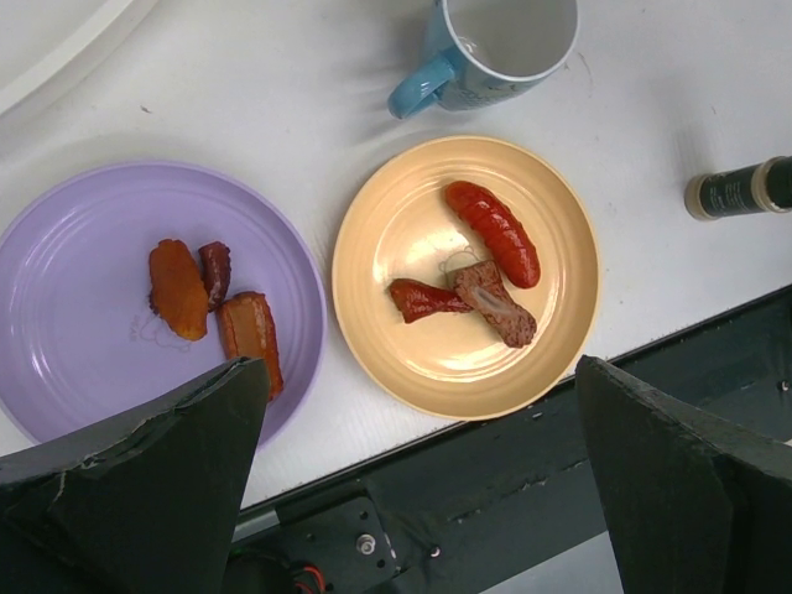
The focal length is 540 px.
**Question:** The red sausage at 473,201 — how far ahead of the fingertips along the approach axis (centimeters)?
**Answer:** About 21.2 centimeters.

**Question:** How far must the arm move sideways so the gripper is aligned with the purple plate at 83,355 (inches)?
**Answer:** Left: 8.4 inches.

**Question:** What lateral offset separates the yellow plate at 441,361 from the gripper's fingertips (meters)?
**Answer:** Right: 0.013 meters.

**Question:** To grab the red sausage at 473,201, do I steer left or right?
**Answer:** Right.

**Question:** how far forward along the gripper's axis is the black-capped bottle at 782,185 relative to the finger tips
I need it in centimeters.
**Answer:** About 21.0 centimeters.

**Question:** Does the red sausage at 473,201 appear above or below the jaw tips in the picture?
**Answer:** Above.

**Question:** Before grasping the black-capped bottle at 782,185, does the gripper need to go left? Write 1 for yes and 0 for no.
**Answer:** 0

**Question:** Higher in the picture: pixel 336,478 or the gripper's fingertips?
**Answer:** The gripper's fingertips.

